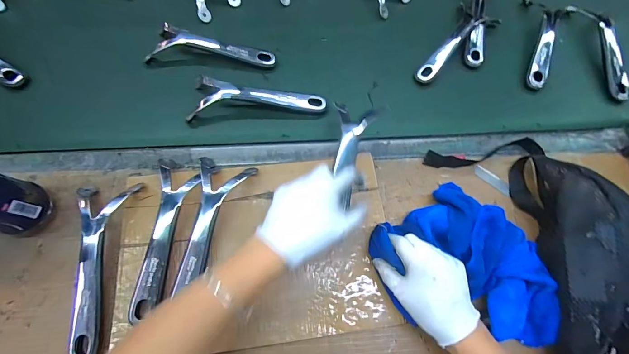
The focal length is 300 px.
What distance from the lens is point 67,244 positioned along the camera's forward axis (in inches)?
16.17

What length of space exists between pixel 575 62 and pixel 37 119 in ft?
3.132

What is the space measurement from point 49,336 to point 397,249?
453 millimetres

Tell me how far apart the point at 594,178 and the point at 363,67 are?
368 millimetres

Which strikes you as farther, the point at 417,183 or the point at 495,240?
the point at 417,183

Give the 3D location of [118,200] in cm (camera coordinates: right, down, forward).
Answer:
(-26.5, 3.2, 40.5)

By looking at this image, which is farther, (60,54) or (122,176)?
(60,54)

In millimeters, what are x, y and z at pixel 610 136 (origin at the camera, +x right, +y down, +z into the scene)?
(491, -68, 496)

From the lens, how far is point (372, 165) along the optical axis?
0.461m

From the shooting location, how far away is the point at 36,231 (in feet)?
1.303

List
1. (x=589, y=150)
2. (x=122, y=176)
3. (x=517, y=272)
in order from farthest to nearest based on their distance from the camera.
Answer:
(x=589, y=150) > (x=122, y=176) > (x=517, y=272)

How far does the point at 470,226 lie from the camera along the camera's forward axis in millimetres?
383

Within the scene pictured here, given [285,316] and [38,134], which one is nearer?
[285,316]

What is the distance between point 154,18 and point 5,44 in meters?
0.243

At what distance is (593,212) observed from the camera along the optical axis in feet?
1.198

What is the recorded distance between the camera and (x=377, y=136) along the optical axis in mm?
490

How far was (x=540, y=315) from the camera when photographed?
373mm

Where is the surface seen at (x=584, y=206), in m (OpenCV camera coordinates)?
(0.336, 0.036, 0.371)

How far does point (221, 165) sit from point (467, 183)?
0.382 metres

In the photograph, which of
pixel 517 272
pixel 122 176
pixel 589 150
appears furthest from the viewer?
pixel 589 150

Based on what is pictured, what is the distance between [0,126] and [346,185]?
1.773 feet

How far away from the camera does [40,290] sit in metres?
0.390

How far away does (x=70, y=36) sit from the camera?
0.552m
